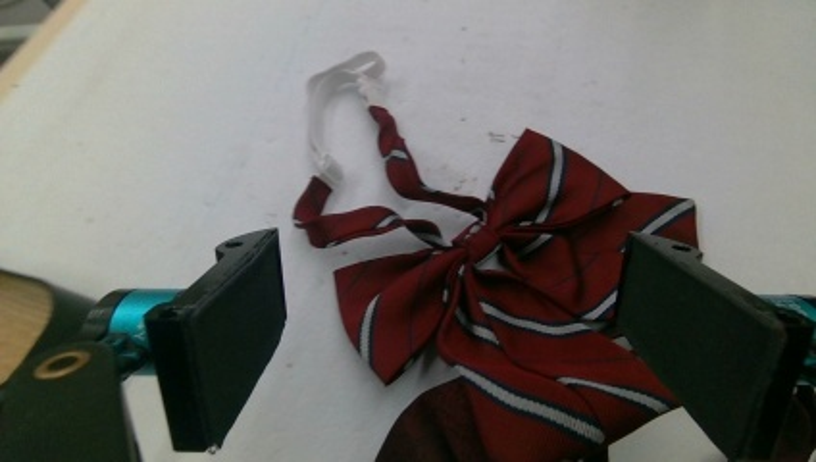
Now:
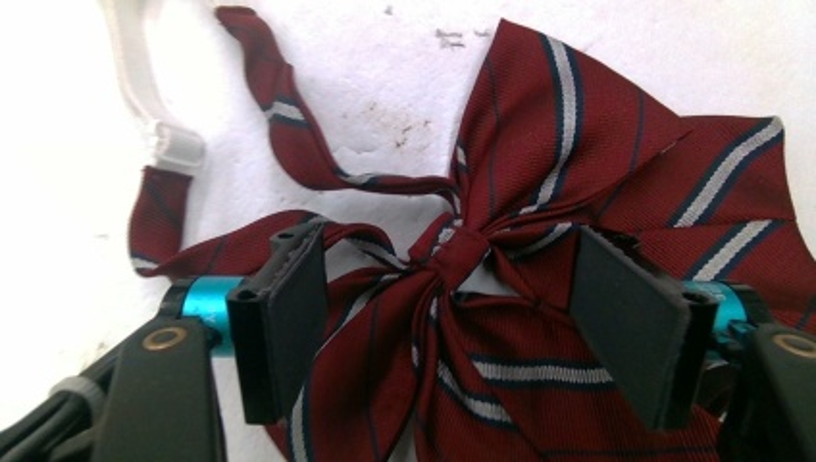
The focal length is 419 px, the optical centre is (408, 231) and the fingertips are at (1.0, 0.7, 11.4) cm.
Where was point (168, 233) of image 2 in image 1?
[313, 212]
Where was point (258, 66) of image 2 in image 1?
[385, 136]
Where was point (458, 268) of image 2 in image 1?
[479, 249]
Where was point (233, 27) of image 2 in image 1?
[376, 116]
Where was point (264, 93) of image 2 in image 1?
[386, 149]
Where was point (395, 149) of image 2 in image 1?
[454, 190]
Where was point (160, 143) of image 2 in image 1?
[324, 164]
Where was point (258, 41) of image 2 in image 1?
[388, 124]
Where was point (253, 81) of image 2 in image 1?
[381, 143]
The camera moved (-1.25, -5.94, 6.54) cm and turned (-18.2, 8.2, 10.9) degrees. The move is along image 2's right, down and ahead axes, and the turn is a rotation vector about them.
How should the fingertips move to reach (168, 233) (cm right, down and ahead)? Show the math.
Same point in image 1: (313, 212)
Lens distortion: small
Corrected for the turn = (313, 212) rotated by (18.2, -8.2, -10.9) degrees = (223, 96)
Disparity in y = 96 - 233 = -137 px
Pixels from centre = 96 - 231 = -135 px
Depth = (focal length · move down - pixels from centre · move ahead) / disparity = (419 · (-5.94) - (-135) · 6.54) / (-137) = (-2488.86 - (-882.9)) / (-137) = -1605.96 / (-137) = 11.7 cm
Right of the camera = (x - centre x) · depth / focal length = (168 - 408) · 11.7 / 419 = -6.7 cm
Down from the camera = (y - centre y) · depth / focal length = (233 - 231) · 11.7 / 419 = 0.1 cm
Offset = (right, down, depth) - fingertips = (-6.7, 0.1, 11.7) - (1.0, 0.7, 11.4) = (-7.7, -0.6, 0.3) cm
Would closing now pinch that exact spot? no
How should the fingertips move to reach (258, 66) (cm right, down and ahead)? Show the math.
Same point in image 1: (385, 136)
Lens distortion: small
Corrected for the turn = (385, 136) rotated by (18.2, -8.2, -10.9) degrees = (282, -10)
Disparity in y = -10 - 66 = -76 px
Pixels from centre = -10 - 231 = -241 px
Depth = (focal length · move down - pixels from centre · move ahead) / disparity = (419 · (-5.94) - (-241) · 6.54) / (-76) = (-2488.86 - (-1576.14)) / (-76) = -912.72 / (-76) = 12.0 cm
Right of the camera = (x - centre x) · depth / focal length = (258 - 408) · 12.0 / 419 = -4.3 cm
Down from the camera = (y - centre y) · depth / focal length = (66 - 231) · 12.0 / 419 = -4.7 cm
Offset = (right, down, depth) - fingertips = (-4.3, -4.7, 12.0) - (1.0, 0.7, 11.4) = (-5.3, -5.4, 0.6) cm
Would closing now pinch that exact spot? no
